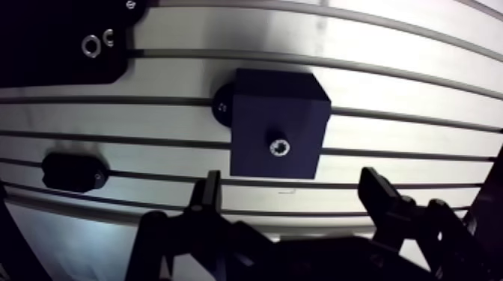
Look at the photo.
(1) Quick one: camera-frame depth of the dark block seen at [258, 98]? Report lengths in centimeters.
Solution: It's 20.8 cm away.
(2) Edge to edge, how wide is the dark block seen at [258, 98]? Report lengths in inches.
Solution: About 2.8 in across.
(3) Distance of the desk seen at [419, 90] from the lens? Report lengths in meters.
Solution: About 0.270 m.
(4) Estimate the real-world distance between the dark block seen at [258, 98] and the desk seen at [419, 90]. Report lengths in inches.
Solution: Estimated: 7.7 in.
